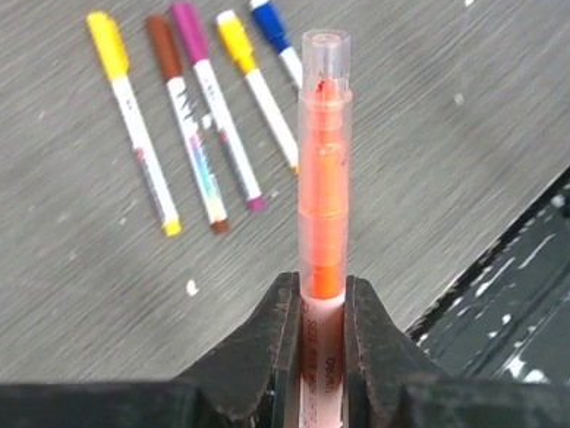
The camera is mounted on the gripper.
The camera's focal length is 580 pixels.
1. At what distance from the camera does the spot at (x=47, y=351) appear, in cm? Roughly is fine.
33 cm.
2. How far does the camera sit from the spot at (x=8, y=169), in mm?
340 mm.
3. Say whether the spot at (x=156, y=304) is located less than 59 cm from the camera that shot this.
Yes.
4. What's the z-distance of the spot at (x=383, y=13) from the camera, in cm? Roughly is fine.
41 cm.
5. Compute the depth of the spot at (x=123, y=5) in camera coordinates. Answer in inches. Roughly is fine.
15 in.
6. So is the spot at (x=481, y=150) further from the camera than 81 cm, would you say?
No.
